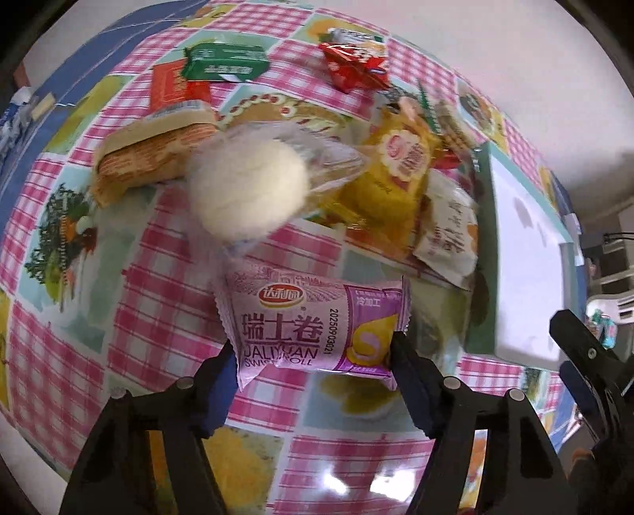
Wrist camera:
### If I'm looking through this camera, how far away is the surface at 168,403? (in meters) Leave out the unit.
0.058

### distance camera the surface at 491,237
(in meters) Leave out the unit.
0.165

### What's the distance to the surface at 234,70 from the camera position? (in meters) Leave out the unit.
0.141

